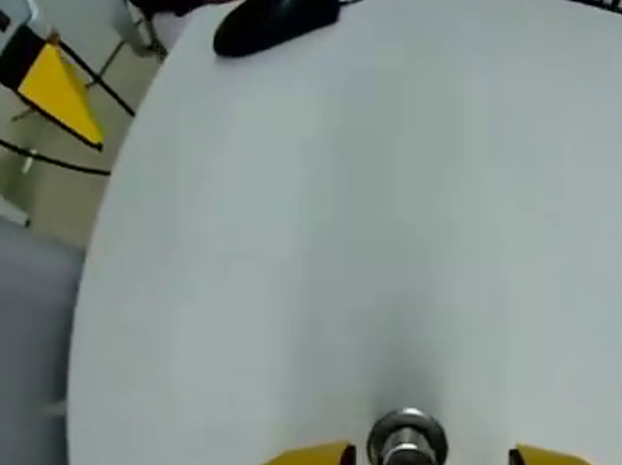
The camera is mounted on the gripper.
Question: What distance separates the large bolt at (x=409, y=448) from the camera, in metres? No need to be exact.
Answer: 0.10 m

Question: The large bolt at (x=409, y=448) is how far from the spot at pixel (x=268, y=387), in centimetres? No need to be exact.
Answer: 10 cm

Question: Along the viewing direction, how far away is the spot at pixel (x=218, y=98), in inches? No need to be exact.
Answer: 11 in

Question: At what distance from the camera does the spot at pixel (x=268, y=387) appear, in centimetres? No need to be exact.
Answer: 18 cm

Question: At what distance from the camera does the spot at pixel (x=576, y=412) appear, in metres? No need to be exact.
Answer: 0.13 m

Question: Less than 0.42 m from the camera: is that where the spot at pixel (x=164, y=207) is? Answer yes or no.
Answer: yes

